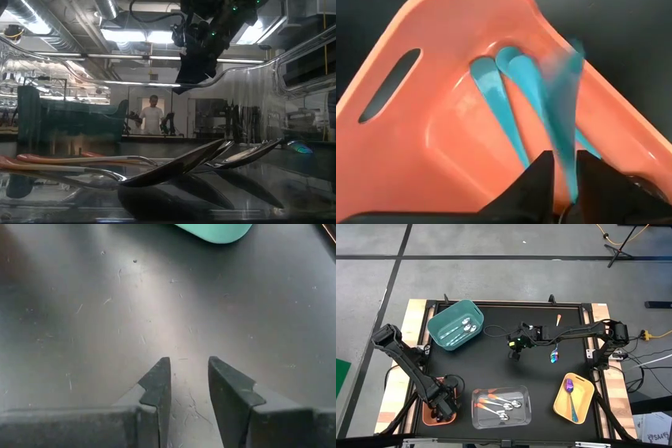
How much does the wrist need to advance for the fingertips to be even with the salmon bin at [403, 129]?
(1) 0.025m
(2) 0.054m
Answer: 2
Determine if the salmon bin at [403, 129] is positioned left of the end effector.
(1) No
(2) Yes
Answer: 2
